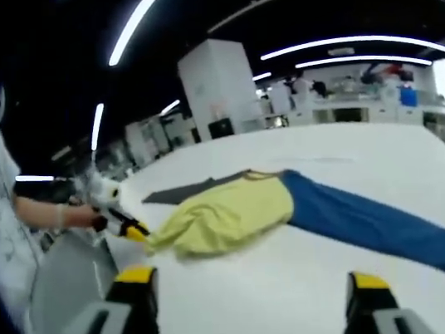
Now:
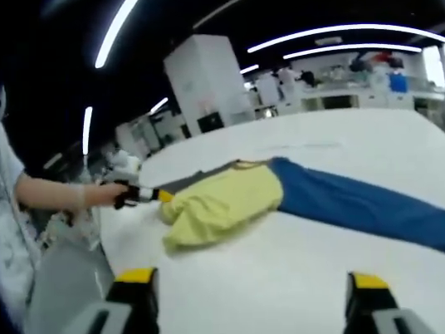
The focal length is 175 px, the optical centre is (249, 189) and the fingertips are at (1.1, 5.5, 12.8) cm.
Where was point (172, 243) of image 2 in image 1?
[183, 250]
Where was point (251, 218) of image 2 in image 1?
[261, 230]
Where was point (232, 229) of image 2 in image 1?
[243, 240]
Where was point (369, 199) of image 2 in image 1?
[375, 217]
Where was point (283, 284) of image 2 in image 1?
[290, 295]
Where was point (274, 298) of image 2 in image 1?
[280, 308]
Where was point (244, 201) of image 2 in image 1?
[255, 213]
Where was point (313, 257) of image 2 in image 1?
[319, 270]
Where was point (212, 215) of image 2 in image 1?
[224, 225]
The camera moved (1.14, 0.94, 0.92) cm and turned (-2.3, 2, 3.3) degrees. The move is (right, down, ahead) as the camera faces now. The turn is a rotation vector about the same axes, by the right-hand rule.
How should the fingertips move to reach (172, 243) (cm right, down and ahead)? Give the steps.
Same point in image 1: (183, 250)
Lens distortion: too large to triangulate
Depth by eye ≈ 28.1 cm
Right of the camera ≈ -13.7 cm
Down from the camera ≈ 9.6 cm
From the fingertips = (right, down, depth) − fingertips = (-13.7, 9.6, 28.1) − (1.1, 5.5, 12.8) = (-14.8, 4.1, 15.3) cm
Between the fingers? no
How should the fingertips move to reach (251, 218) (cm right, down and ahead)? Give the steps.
Same point in image 1: (261, 230)
Lens distortion: small
Corrected for the turn = (261, 230) rotated by (2.3, -2, -3.3) degrees = (257, 222)
Parallax in x = 257 − 251 = 6 px, too small to triangulate
Depth by eye ≈ 29.2 cm
Right of the camera = (x − centre x) × depth / focal length = (251 − 249) × 29.2 / 175 = 0.3 cm
Down from the camera = (y − centre y) × depth / focal length = (218 − 189) × 29.2 / 175 = 4.8 cm
From the fingertips = (right, down, depth) − fingertips = (0.3, 4.8, 29.2) − (1.1, 5.5, 12.8) = (-0.8, -0.7, 16.4) cm
Between the fingers? no
